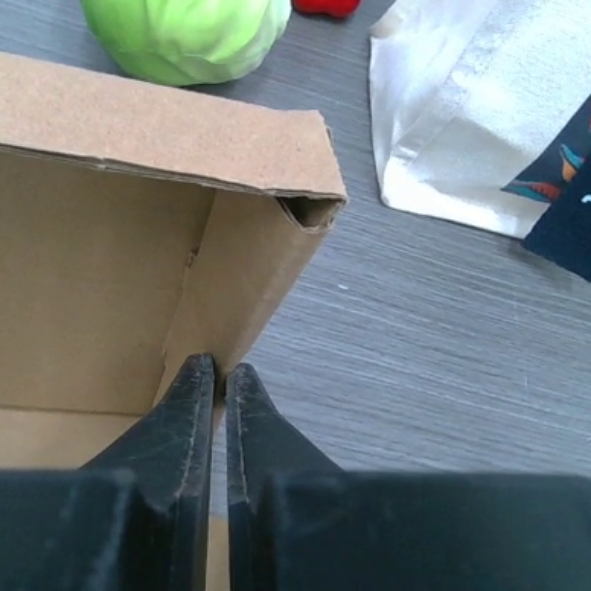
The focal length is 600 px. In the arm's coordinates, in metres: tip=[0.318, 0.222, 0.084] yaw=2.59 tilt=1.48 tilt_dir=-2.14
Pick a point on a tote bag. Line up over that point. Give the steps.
Tote bag: pixel (520, 46)
Going straight down, the gripper lands at: (218, 376)
Error right in the picture ≈ 0.116 m
Error up in the picture ≈ 0.146 m
Picture right, in the arm's axes = (cos(yaw), sin(yaw)) = (cos(2.59), sin(2.59)) = (-0.852, 0.524)
Picture up, in the arm's axes = (-sin(yaw), cos(yaw)) = (-0.524, -0.852)
Move = error right × picture right + error up × picture up = 0.116 × (-0.852, 0.524) + 0.146 × (-0.524, -0.852) = (-0.175, -0.064) m
Goal = tip + move = (0.318, 0.222) + (-0.175, -0.064) = (0.143, 0.158) m
Length of the move = √((-0.175)² + (-0.064)²) = 0.186 m
Lined up to begin with (within 0.02 m)? 0.186 ≥ 0.02, so no
